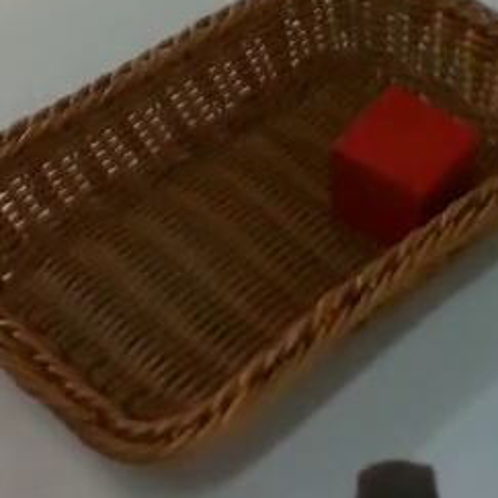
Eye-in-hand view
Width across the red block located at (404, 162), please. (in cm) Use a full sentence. From the image, the width of the red block located at (404, 162) is estimated at 7.0 cm.
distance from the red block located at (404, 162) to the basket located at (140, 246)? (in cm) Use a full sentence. Taking depth into account, the red block located at (404, 162) and the basket located at (140, 246) are 13.5 cm apart.
